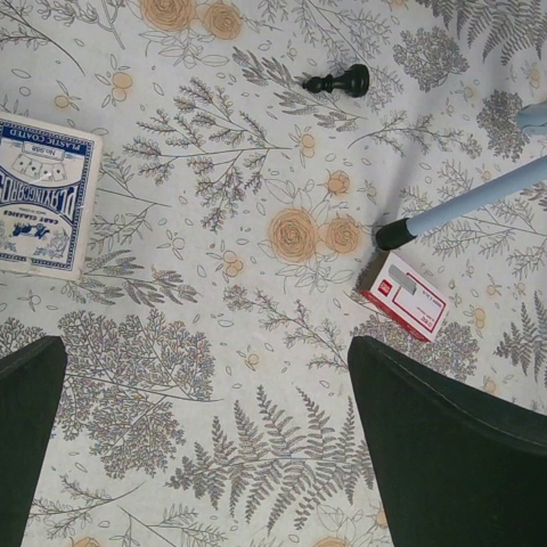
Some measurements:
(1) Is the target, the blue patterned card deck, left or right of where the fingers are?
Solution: left
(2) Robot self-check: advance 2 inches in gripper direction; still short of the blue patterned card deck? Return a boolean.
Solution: true
